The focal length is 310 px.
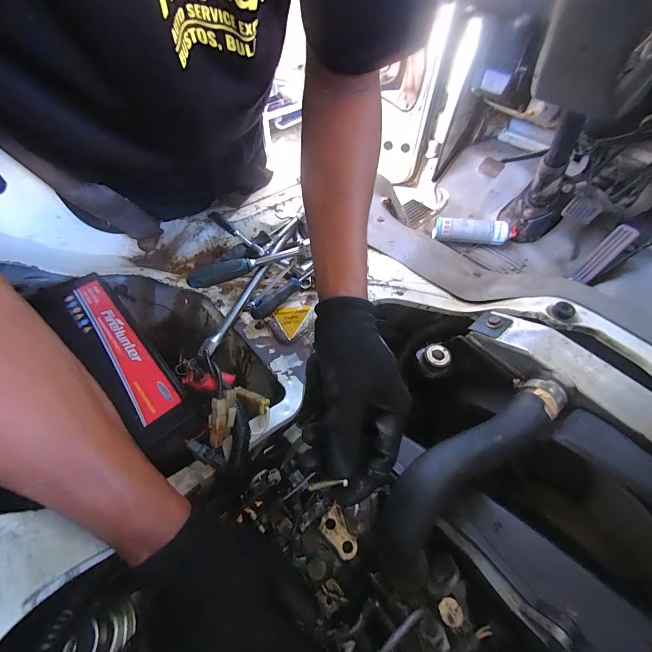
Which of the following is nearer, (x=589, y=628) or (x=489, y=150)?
(x=589, y=628)

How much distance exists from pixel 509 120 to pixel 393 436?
49.80 inches

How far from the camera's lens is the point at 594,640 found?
23.3cm

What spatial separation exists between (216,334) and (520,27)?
2.834ft

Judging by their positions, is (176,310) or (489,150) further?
(489,150)

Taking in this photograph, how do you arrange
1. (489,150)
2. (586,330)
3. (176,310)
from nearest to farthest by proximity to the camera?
(586,330), (176,310), (489,150)

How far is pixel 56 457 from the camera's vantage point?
0.208 meters

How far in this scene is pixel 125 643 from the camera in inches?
9.98

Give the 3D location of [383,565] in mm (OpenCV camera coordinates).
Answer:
(60, 246, 322)

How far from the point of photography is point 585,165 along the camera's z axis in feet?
2.926

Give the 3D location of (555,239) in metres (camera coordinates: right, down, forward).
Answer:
(0.668, -0.251, 0.913)

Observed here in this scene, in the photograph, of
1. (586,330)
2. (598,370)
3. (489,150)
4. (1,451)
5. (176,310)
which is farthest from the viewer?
(489,150)

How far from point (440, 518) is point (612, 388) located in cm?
25.9

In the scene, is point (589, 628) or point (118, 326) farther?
point (118, 326)

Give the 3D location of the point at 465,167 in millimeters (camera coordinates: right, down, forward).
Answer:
(465, -528, 1040)

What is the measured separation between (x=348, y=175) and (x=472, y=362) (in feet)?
1.141

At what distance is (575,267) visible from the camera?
0.882 metres

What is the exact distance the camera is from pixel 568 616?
235mm

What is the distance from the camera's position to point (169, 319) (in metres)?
0.588

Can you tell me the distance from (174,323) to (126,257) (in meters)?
0.140

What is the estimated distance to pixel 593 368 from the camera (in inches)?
15.02

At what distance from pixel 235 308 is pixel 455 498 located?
39.5 cm

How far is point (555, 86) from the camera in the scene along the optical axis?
532mm
